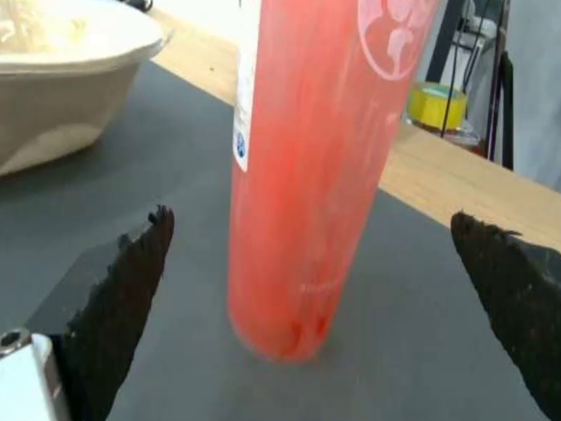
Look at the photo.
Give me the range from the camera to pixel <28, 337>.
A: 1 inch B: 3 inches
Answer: B: 3 inches
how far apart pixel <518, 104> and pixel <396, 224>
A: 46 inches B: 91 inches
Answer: B: 91 inches
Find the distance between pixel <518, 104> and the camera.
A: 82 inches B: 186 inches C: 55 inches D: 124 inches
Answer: A: 82 inches
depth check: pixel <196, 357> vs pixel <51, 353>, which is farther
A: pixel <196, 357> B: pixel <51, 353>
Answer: A: pixel <196, 357>
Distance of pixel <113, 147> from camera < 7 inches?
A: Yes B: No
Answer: B: No
